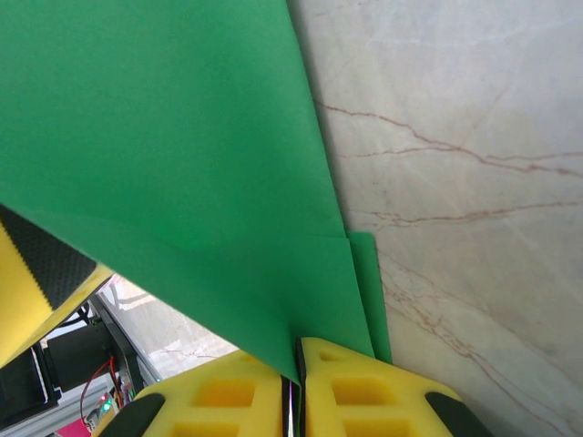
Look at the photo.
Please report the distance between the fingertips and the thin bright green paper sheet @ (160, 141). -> About 6.1 centimetres straight-line.
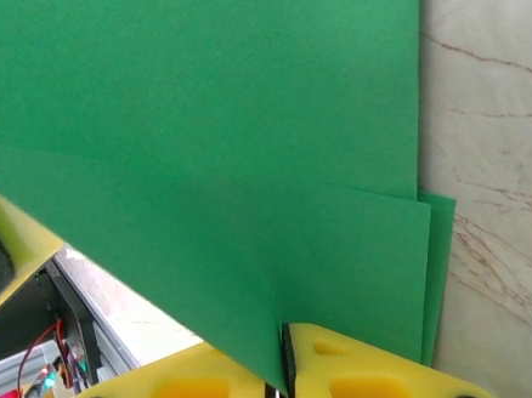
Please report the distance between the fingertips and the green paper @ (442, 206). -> About 4.1 centimetres straight-line.
